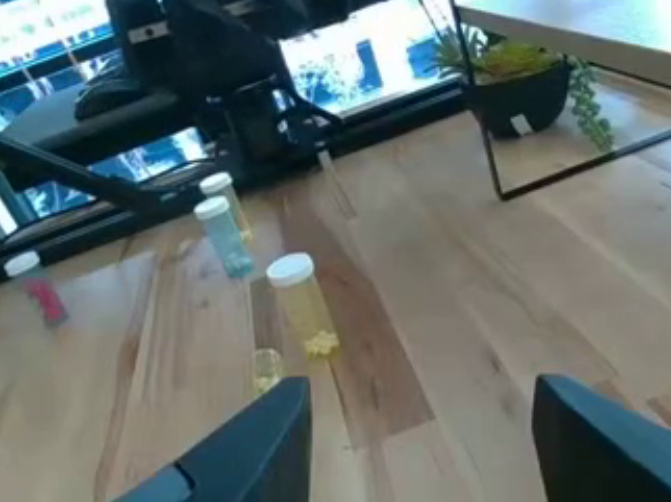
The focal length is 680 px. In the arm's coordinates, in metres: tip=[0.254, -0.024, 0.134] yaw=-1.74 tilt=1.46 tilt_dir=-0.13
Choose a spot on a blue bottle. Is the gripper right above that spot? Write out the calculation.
Blue bottle: at (215, 209)
Spot straight below the gripper: below the image
Error right in the image ≈ -0.165 m
Error up in the image ≈ 0.409 m
Image right, in the arm's axes = (cos(yaw), sin(yaw)) = (cos(-1.74), sin(-1.74)) = (-0.168, -0.986)
Image up, in the arm's axes = (-sin(yaw), cos(yaw)) = (0.986, -0.168)
Move = error right × image right + error up × image up = -0.165 × (-0.168, -0.986) + 0.409 × (0.986, -0.168) = (0.431, 0.094) m
Target = tip + move = (0.254, -0.024) + (0.431, 0.094) = (0.685, 0.070) m
Distance to move = √(0.431² + 0.094²) = 0.441 m
Lined up (within 0.02 m)? 0.441 ≥ 0.02, so no
